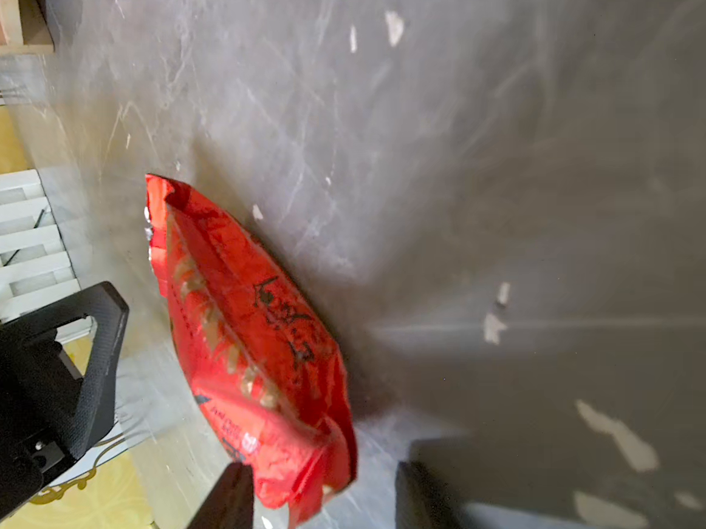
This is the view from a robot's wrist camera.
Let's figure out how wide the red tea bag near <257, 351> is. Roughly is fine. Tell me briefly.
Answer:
Around 4 centimetres, I'd say.
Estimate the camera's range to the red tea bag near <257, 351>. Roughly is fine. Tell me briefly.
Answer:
Around 10 centimetres.
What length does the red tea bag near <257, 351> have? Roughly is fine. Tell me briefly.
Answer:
10 centimetres end to end.
